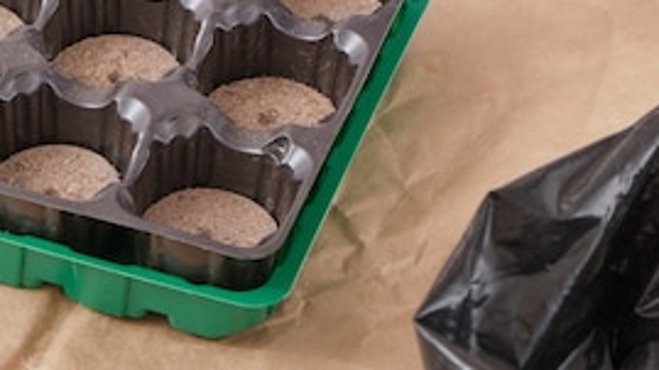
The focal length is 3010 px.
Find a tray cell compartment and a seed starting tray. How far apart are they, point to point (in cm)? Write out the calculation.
Tray cell compartment: at (229, 177), depth: about 104.3 cm
Seed starting tray: at (25, 57), depth: about 106.4 cm
Offset across the image: about 8.2 cm
Depth offset = 106.4 - 104.3 = 2.1 cm
Straight-line distance = sqrt(offset across the image^2 + depth offset^2) = sqrt(8.2^2 + 2.1^2) = 8.5 cm
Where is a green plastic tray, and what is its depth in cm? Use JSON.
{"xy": [40, 251], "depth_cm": 100.4}
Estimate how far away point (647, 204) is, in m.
0.951
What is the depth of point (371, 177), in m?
1.067
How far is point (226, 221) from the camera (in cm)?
103.5
